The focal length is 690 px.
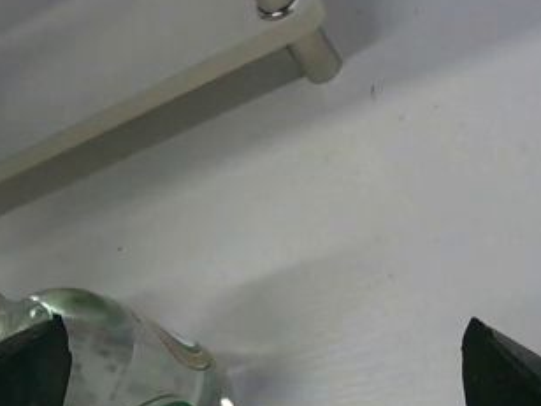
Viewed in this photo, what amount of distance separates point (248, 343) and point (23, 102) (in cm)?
23.2

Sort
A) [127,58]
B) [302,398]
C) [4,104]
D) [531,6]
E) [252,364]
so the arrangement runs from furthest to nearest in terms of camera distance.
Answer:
[4,104] > [127,58] > [531,6] > [252,364] > [302,398]

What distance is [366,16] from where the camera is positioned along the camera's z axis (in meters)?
0.46

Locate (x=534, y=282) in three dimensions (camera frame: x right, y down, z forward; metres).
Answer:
(0.127, 0.038, 0.328)

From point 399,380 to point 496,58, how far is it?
0.628 ft

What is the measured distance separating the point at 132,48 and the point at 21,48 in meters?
0.11

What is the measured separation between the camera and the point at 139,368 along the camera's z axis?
0.29 metres

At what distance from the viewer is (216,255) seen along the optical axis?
425mm

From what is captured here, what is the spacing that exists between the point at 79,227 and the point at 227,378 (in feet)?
0.60

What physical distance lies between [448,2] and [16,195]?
34.7cm

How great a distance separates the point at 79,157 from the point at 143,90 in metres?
0.13

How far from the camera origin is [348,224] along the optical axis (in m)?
0.39

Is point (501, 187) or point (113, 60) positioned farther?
point (113, 60)

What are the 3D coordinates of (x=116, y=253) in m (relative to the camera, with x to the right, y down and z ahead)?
(-0.103, 0.035, 0.464)

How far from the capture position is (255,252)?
0.41 metres

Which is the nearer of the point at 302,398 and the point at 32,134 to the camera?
the point at 302,398

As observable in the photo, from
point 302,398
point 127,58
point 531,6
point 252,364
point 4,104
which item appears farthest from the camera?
point 4,104

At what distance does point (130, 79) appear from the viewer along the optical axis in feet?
1.42

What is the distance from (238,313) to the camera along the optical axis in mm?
398

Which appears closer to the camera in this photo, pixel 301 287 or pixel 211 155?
pixel 301 287

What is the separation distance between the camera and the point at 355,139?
41.6 cm

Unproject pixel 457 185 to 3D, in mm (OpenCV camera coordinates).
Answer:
(101, -9, 371)

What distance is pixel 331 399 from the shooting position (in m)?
0.35
